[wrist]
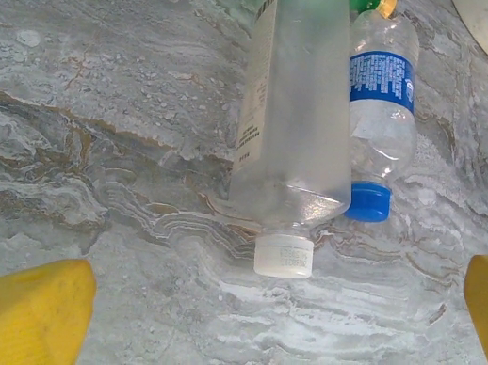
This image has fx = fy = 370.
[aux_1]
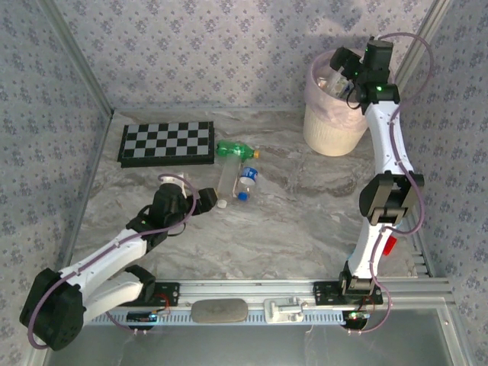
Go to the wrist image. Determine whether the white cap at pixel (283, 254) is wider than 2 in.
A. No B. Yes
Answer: A.
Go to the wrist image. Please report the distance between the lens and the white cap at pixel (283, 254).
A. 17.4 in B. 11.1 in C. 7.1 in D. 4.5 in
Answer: C.
